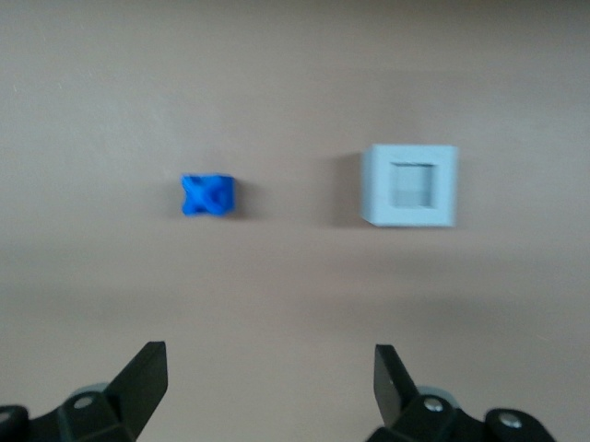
From where the picture was taken, the spot at (26, 199) is about 47 centimeters away.
The distance from the camera to the spot at (150, 244) comes out to 48 centimeters.
The camera is separated from the spot at (109, 180) by 47 centimeters.
The distance from the camera to the spot at (208, 380) comes out to 50 centimeters.
The camera depth at the spot at (550, 373) is 51 centimeters.
Along the camera's viewing axis, the spot at (78, 249) is 48 centimeters out.
